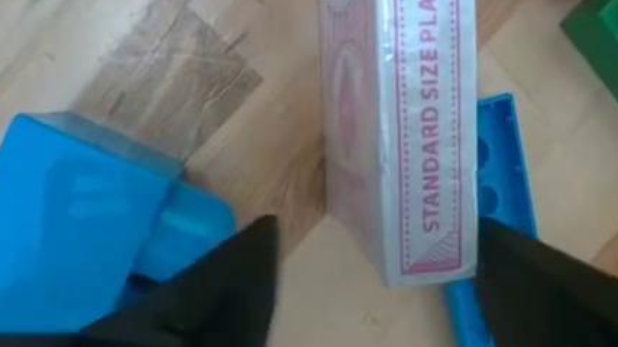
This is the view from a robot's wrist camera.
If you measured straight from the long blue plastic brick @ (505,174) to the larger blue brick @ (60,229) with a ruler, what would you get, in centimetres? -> 12.8 centimetres
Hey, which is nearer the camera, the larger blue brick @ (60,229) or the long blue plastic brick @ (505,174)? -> The larger blue brick
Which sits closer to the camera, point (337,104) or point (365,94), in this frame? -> Point (365,94)
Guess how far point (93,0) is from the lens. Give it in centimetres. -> 13.6 centimetres
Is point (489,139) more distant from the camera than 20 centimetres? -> No
